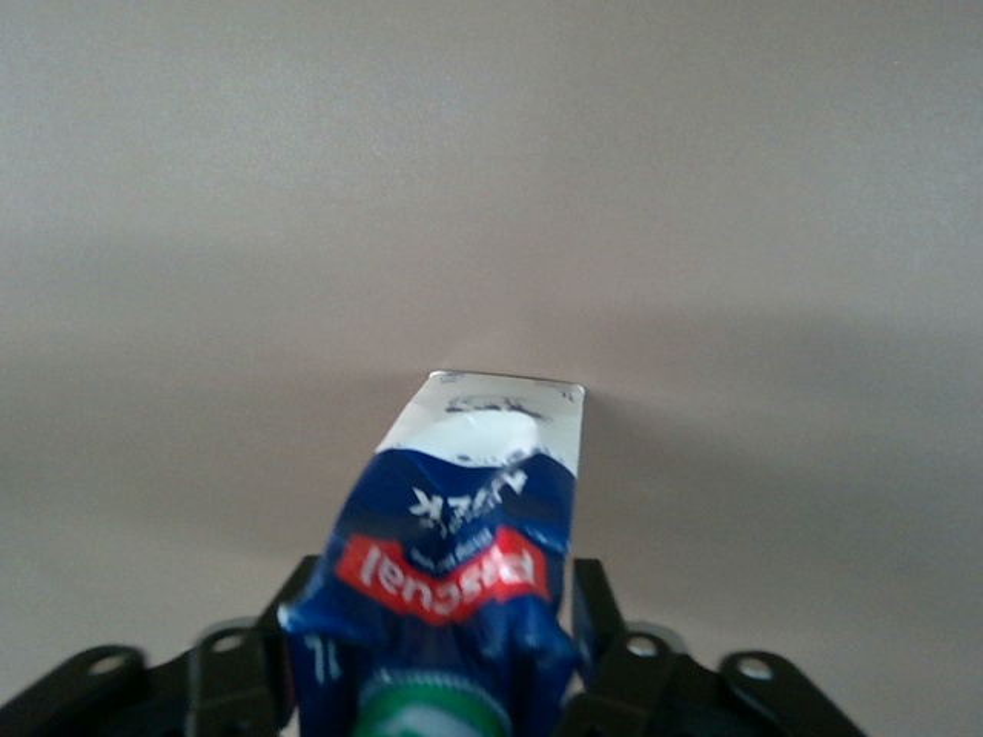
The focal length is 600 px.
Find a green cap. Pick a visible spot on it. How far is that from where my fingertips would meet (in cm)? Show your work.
Where the fingertips would meet: pixel (456, 587), depth ≈ 16.4 cm
Green cap: pixel (415, 707), depth ≈ 10.4 cm
Ahead = object depth - fingertip depth = 10.4 - 16.4 = -6.0 cm
Right of the fingertips ≈ -0.3 cm
Down from the fingertips ≈ -0.1 cm
Distance = √(ahead² + right² + down²) = √((-6.0)² + (-0.3)² + (-0.1)²) = 6.0 cm
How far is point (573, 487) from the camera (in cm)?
18.1
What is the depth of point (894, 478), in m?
0.28
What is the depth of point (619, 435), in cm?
29.2
